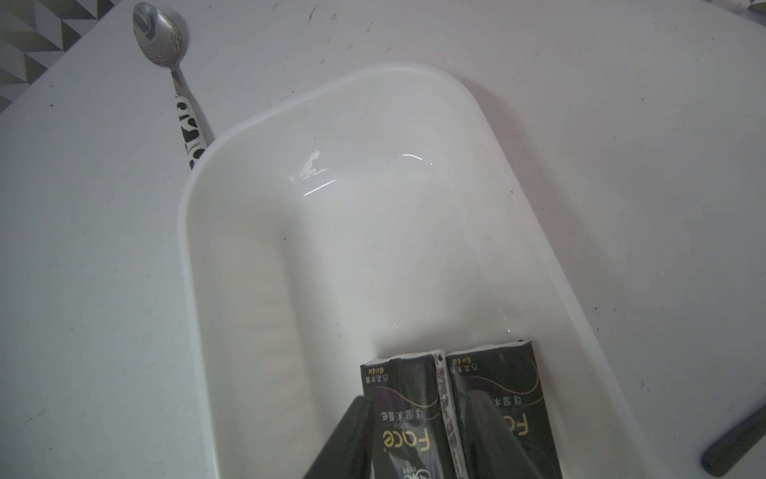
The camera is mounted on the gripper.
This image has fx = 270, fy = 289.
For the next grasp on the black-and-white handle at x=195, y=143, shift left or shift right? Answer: Left, that's it.
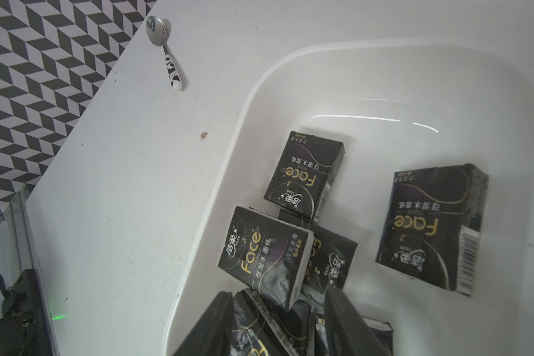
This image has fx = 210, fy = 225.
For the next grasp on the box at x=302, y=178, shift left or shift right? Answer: Right, that's it.
